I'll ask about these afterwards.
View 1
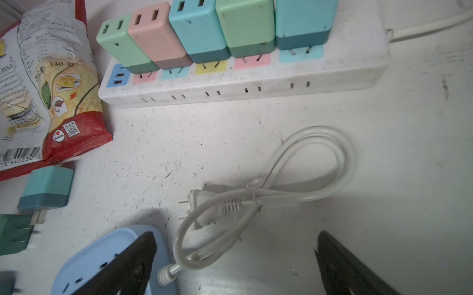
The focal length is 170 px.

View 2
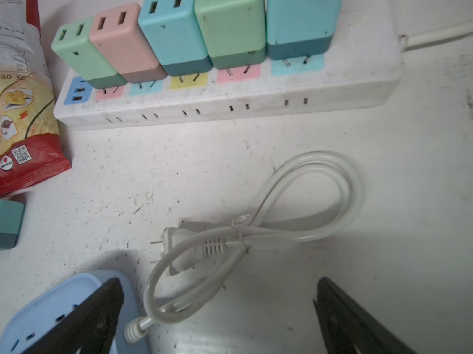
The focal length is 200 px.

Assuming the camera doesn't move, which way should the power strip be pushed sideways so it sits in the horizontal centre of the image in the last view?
left
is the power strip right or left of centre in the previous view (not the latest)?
right
